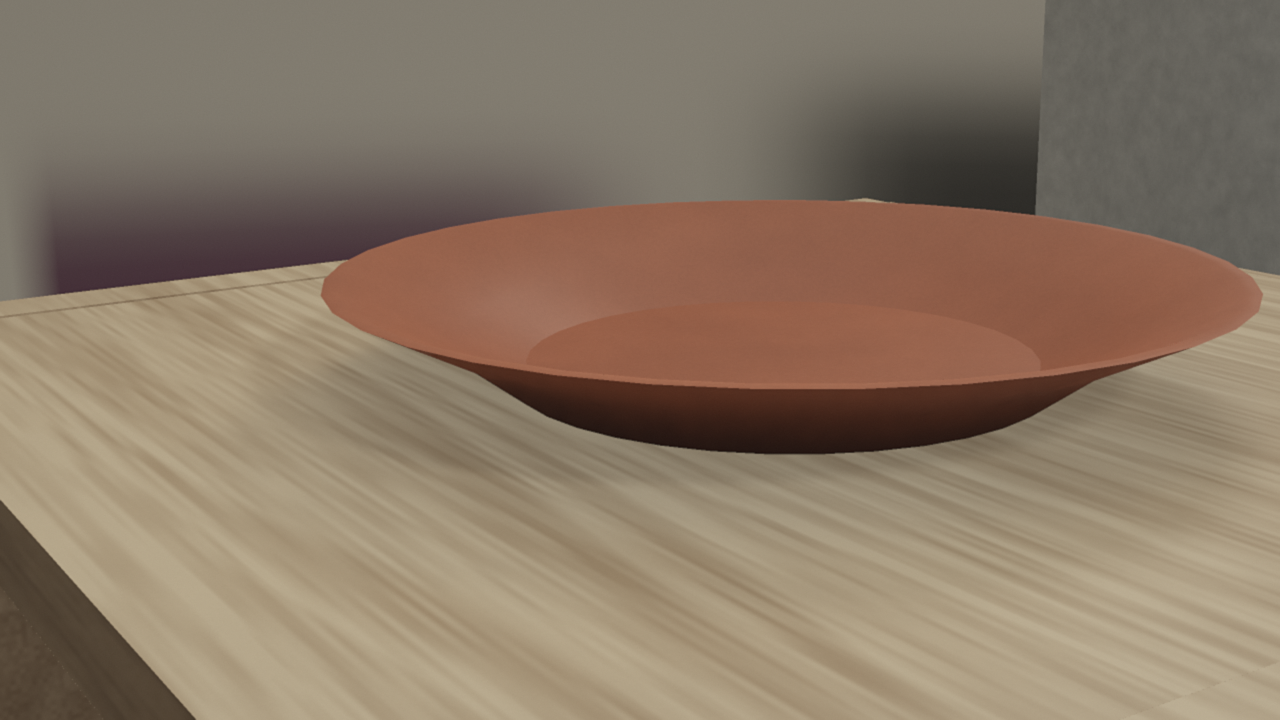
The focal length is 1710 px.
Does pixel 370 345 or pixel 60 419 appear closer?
pixel 60 419

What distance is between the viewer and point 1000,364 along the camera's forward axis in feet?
1.10

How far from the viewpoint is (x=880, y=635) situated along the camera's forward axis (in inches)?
8.58

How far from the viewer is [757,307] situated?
38.7cm

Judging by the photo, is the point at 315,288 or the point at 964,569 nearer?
the point at 964,569

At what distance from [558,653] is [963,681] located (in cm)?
5.0

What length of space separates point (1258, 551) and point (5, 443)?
210 millimetres

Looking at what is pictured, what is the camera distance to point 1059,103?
541.5cm

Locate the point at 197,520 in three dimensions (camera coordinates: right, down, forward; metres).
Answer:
(-0.068, 0.025, 0.263)

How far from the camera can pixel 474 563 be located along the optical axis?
244mm

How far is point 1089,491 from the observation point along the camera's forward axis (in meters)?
0.27

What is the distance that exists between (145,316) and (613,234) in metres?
0.11

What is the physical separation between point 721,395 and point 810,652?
0.187ft

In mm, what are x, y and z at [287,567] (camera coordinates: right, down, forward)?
(-50, 30, 243)

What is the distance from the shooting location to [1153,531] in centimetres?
25.4

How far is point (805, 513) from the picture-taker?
0.26 metres

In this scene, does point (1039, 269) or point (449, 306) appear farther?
point (1039, 269)
